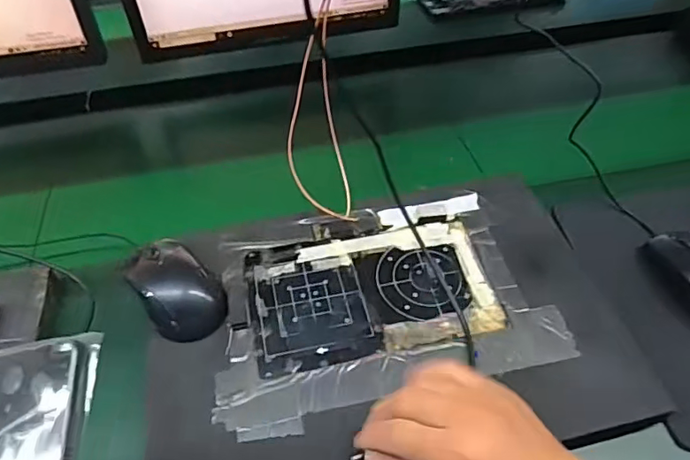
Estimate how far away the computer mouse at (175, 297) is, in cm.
46.2
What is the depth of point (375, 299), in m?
0.470
